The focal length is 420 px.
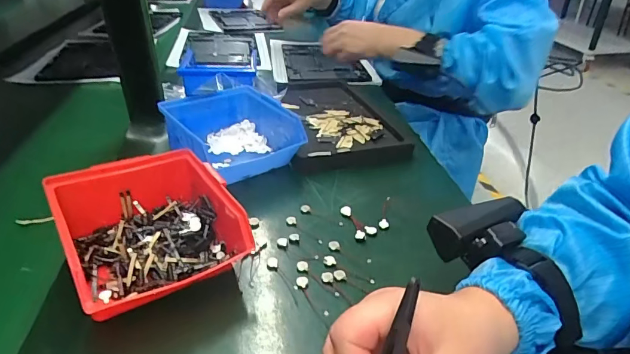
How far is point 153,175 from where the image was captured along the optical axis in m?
0.372

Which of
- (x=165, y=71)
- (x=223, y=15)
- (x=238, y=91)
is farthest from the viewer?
(x=223, y=15)

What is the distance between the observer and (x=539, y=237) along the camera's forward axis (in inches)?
11.84

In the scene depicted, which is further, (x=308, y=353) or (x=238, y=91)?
(x=238, y=91)

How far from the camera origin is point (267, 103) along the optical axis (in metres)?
0.511

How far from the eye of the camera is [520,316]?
0.253 m

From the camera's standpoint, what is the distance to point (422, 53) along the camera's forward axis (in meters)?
0.596

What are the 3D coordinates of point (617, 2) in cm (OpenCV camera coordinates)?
(166.4, -96.3, 229.2)

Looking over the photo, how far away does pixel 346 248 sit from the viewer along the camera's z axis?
377 mm

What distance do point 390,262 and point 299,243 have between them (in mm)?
83

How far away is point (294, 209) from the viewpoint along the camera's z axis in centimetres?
42.4

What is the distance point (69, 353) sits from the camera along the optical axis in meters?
0.275

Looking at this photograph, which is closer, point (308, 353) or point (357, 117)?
point (308, 353)

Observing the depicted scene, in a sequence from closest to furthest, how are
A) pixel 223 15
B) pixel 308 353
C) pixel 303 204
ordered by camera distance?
1. pixel 308 353
2. pixel 303 204
3. pixel 223 15

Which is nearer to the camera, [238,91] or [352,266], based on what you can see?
[352,266]

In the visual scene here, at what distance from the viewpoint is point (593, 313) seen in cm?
27.7

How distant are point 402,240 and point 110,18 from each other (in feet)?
1.408

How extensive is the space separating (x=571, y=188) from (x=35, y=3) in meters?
1.835

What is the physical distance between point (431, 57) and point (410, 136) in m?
0.137

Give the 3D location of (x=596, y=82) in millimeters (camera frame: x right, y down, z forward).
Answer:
(1478, -495, 2187)

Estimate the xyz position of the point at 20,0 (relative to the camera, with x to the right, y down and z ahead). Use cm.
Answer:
(-96.5, -57.6, 136.2)

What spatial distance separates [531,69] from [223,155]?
42.8 cm

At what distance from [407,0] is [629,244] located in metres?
0.538
